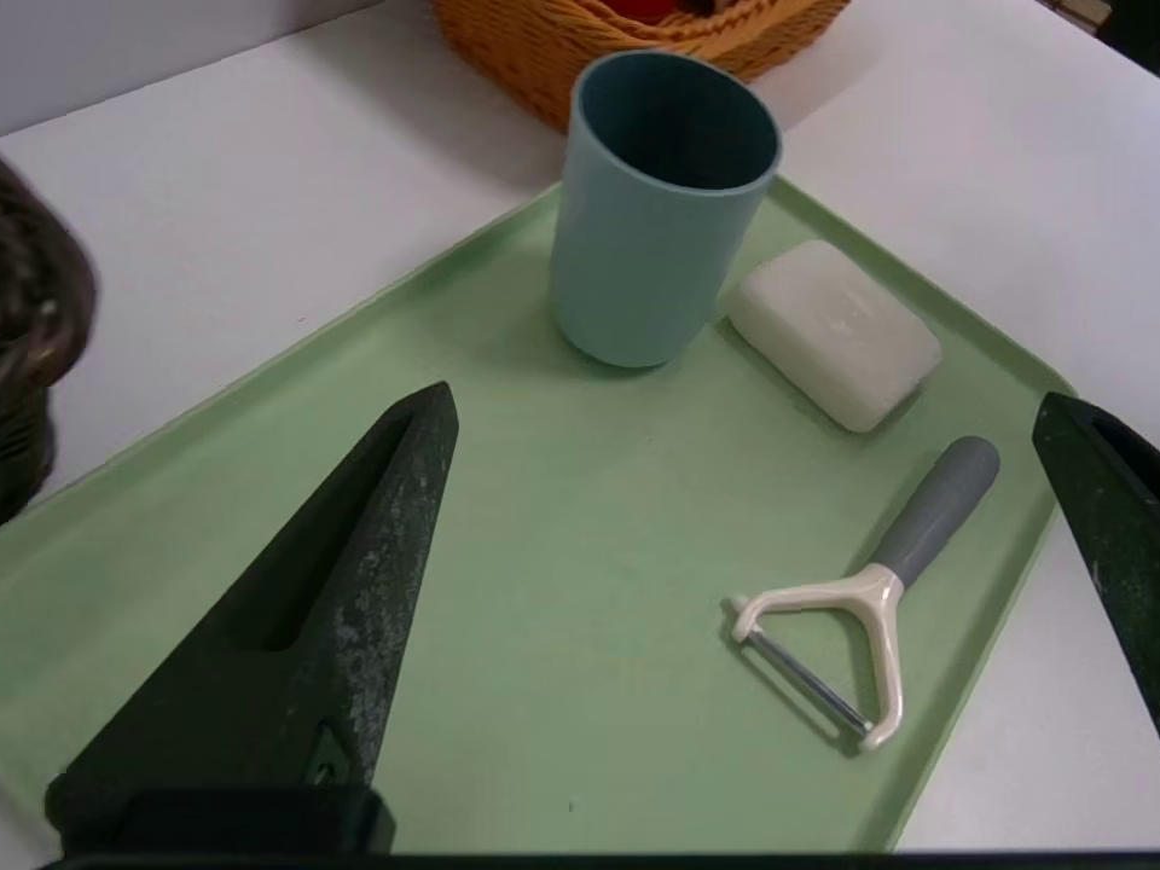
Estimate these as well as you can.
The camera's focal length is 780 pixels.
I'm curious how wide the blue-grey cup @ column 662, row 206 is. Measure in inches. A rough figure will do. 3
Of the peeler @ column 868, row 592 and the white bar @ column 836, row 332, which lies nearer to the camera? peeler
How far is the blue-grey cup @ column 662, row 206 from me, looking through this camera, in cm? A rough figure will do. 24
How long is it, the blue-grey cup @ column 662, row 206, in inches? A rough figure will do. 5
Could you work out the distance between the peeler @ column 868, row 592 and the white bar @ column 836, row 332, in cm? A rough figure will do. 11
